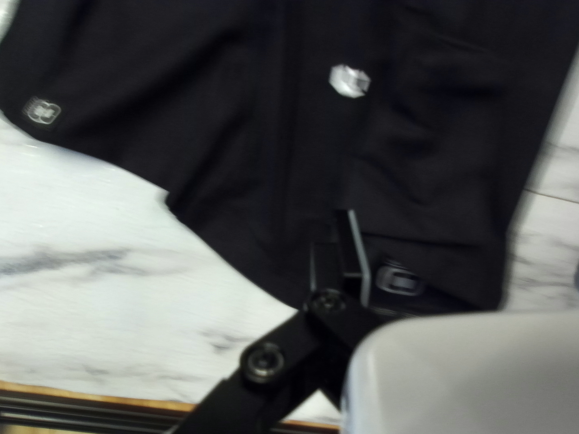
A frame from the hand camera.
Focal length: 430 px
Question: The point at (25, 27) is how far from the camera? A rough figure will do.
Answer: 30 centimetres.

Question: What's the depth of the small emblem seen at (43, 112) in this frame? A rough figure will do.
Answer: 32 centimetres.

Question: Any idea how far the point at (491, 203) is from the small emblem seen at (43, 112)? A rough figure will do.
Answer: 36 centimetres.

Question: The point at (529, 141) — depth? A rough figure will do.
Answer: 35 centimetres.

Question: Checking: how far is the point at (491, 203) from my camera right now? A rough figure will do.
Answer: 36 centimetres.

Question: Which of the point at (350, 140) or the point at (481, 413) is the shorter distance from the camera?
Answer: The point at (481, 413).

